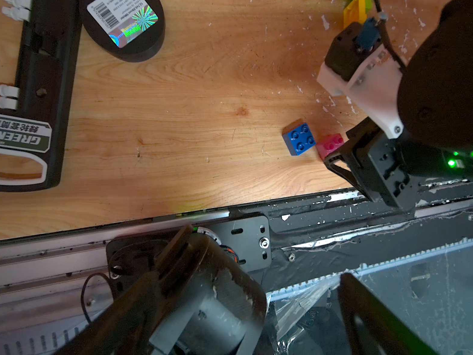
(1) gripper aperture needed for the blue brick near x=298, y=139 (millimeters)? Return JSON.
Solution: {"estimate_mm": 36}
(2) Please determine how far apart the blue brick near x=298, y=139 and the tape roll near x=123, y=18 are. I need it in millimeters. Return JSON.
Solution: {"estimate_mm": 236}
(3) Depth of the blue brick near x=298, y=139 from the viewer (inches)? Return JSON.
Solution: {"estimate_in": 10.6}
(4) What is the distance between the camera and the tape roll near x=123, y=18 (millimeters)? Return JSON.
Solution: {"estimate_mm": 216}
